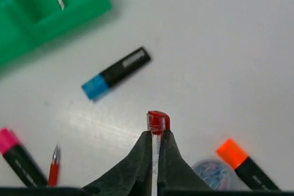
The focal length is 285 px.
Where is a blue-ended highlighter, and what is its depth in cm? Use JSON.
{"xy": [117, 72], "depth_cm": 39.5}
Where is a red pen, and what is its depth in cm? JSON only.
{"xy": [55, 167], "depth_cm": 38.0}
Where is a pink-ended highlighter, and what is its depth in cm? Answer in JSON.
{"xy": [15, 156], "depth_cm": 38.0}
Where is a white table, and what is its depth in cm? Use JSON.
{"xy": [292, 40], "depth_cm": 39.2}
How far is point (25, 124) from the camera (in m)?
0.406
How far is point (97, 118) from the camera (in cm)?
39.6
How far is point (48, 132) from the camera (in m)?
0.399
